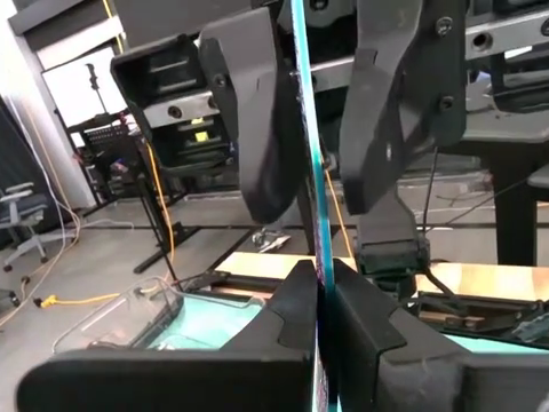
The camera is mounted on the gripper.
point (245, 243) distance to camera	2.95 metres
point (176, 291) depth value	0.67 metres
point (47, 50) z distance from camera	3.94 metres
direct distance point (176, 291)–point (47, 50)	4.34 metres
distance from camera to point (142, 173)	2.41 metres
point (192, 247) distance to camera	3.15 metres
